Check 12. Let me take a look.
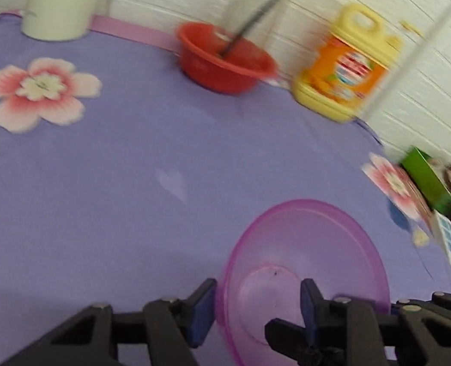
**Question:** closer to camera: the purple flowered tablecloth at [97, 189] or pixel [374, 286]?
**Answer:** The purple flowered tablecloth at [97, 189] and pixel [374, 286] differ in depth, and the closer of them is pixel [374, 286].

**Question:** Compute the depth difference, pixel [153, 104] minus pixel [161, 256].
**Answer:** How much farther pixel [153, 104] is than pixel [161, 256] from the camera: 14.6 centimeters.

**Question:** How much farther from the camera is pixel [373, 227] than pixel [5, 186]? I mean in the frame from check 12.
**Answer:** With pixel [5, 186] set to zero depth, pixel [373, 227] sits at 17.4 centimeters.

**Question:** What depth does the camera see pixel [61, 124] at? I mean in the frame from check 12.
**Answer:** Pixel [61, 124] appears at a camera distance of 31.7 centimeters.

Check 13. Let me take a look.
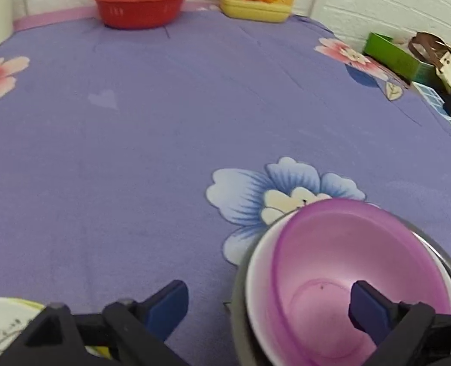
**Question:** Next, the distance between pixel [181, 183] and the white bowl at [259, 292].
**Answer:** Measured in 3D, the distance from pixel [181, 183] to the white bowl at [259, 292] is 12.9 centimeters.

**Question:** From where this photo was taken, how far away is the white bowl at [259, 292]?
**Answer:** From the viewpoint of this photo, the white bowl at [259, 292] is 12.2 centimeters away.

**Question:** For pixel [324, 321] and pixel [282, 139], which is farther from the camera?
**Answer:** In this photo, of pixel [324, 321] and pixel [282, 139], the more distant one is pixel [282, 139].

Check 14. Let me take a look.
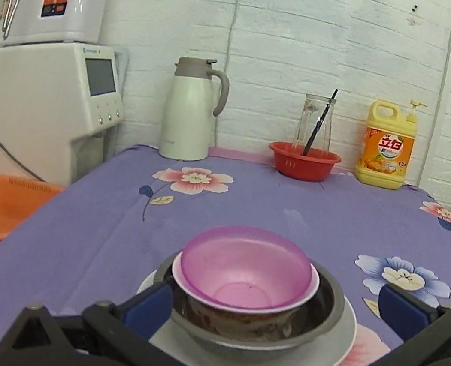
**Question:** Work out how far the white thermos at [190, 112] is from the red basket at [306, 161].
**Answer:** The distance of the white thermos at [190, 112] from the red basket at [306, 161] is about 30.0 centimeters.

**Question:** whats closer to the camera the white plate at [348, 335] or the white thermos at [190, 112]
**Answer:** Of the white plate at [348, 335] and the white thermos at [190, 112], the camera is closer to the white plate.

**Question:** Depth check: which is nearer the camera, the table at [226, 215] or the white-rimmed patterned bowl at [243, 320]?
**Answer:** Looking at the table at [226, 215] and the white-rimmed patterned bowl at [243, 320], what sits nearer the lens is the white-rimmed patterned bowl.

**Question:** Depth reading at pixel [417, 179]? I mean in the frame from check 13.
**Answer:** The camera is separated from pixel [417, 179] by 28.1 centimeters.

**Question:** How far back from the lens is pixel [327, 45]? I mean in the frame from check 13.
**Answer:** Looking through the camera, pixel [327, 45] is about 53.2 centimeters away.

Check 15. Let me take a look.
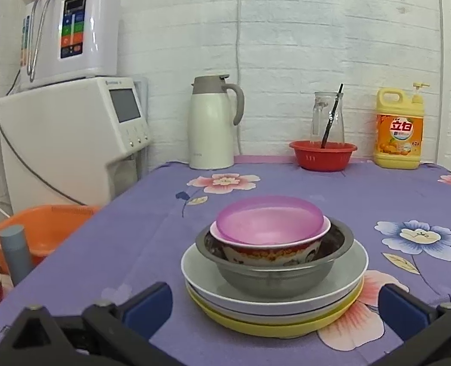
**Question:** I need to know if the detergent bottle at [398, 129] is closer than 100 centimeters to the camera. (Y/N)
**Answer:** Y

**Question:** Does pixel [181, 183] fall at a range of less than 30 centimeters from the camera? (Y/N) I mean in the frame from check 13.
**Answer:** Y

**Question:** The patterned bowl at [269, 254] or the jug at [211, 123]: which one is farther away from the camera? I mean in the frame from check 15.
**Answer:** Of the pair the patterned bowl at [269, 254] and the jug at [211, 123], the one farther out is the jug.

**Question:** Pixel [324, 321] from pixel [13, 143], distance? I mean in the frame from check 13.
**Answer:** distance from pixel [324, 321] to pixel [13, 143] is roughly 28.6 centimeters

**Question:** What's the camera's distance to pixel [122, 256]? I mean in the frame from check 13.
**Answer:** The estimated depth of pixel [122, 256] from the camera is 18.5 centimeters.

